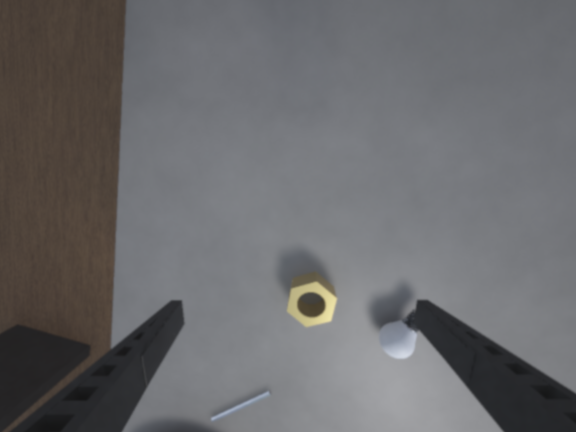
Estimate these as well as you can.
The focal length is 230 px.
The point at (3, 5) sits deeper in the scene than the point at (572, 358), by 31 in.
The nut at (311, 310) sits 8 in from the camera.
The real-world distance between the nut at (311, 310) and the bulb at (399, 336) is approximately 3 in.
